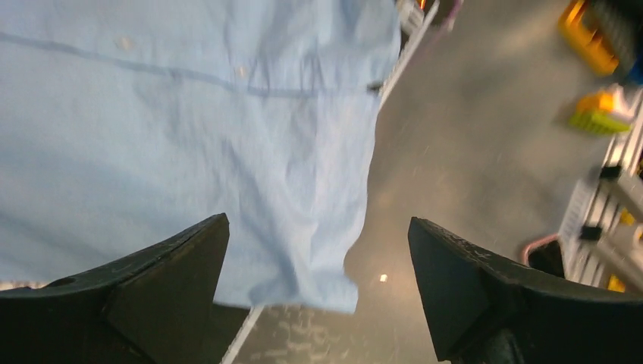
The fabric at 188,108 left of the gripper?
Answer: yes
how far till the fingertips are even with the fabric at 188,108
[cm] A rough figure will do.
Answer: 14
